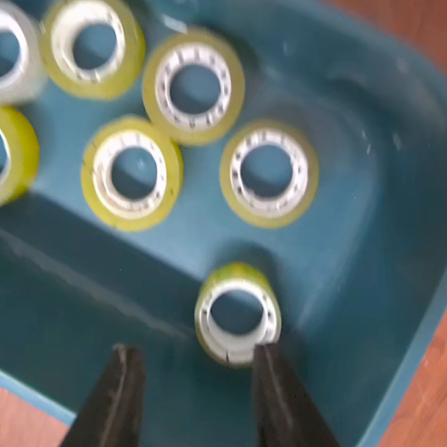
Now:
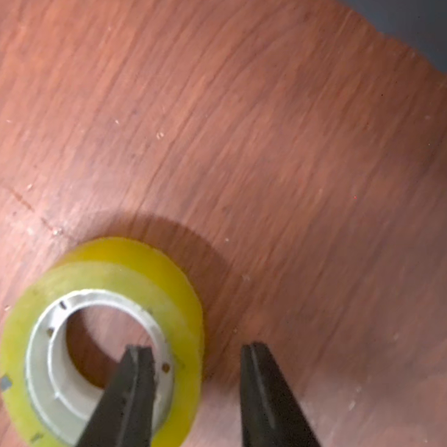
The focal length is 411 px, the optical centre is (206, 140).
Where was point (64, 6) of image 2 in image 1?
out of view
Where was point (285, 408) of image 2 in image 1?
on the gripper
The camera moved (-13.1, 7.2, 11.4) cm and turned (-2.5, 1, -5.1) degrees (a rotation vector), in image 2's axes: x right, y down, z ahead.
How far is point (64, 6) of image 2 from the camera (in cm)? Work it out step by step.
Match in image 1: out of view, so can't triangulate
Depth by eye ≈ 10.7 cm
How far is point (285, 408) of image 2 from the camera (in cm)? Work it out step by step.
Match in image 1: it moves with the camera, so can't triangulate
Depth by eye ≈ 7.3 cm
